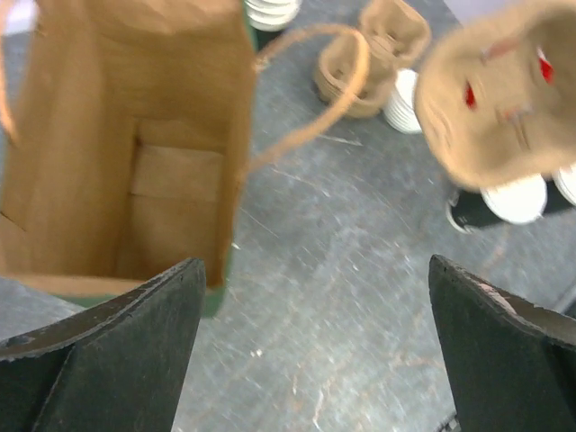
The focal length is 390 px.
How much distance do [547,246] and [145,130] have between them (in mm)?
619

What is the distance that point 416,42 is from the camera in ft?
1.86

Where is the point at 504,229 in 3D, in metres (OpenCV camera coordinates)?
(0.342, 0.022, 0.586)

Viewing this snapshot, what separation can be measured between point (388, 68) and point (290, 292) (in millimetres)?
342

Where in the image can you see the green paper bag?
(112, 162)

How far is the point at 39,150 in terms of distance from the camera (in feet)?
0.84

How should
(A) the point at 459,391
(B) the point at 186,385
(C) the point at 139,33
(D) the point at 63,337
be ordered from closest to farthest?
(D) the point at 63,337, (A) the point at 459,391, (C) the point at 139,33, (B) the point at 186,385

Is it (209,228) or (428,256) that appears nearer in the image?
(209,228)

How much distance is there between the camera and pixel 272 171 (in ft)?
1.73

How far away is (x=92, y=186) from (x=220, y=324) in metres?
0.20

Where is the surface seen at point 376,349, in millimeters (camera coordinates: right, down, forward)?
(113, 170, 485)

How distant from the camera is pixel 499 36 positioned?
0.656 ft

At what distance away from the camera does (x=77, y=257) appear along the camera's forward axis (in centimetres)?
32.7

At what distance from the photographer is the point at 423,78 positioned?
219mm

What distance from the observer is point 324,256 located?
0.51 metres

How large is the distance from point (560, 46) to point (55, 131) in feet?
1.05

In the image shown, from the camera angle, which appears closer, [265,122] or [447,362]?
[447,362]

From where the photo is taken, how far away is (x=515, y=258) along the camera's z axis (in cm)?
57.5
